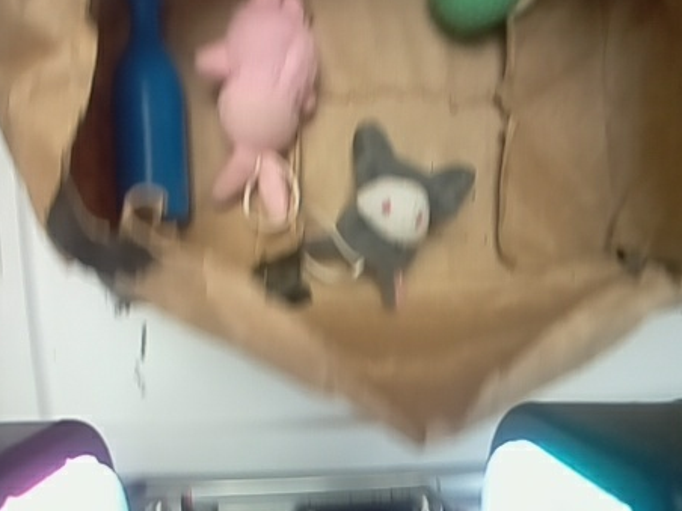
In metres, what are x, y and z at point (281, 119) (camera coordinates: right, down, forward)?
(-0.026, -0.059, 0.218)

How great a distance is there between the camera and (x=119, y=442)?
0.852 feet

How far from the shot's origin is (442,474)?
0.866ft

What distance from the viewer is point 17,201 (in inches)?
9.98

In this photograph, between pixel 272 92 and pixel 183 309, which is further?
pixel 272 92

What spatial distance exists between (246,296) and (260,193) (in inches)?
4.18

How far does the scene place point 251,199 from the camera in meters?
0.230

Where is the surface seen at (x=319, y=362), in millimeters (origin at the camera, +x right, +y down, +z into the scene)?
(-6, 28, 131)

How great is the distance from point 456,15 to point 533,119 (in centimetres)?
6.2

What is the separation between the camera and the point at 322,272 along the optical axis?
235 mm

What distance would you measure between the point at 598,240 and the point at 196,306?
206mm

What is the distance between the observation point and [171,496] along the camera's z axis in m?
0.261

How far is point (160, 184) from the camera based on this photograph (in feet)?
0.717

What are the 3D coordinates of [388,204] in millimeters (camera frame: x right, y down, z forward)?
(20, -21, 212)

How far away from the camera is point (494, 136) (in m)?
0.253

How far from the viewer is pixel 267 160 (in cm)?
22.2

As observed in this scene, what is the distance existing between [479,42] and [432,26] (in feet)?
0.080

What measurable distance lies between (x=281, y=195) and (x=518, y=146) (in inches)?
4.68

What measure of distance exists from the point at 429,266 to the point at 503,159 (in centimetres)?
6.3
